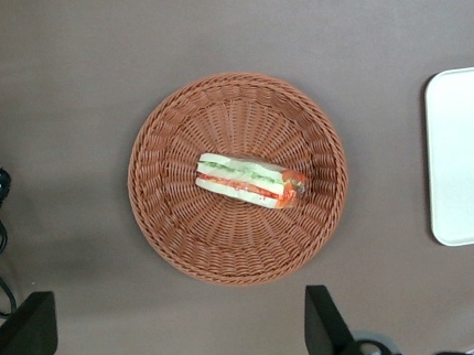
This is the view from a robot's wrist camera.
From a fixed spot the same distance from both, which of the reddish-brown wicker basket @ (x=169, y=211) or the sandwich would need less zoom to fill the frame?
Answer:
the reddish-brown wicker basket
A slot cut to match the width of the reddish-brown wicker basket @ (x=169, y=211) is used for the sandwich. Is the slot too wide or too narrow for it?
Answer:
too wide
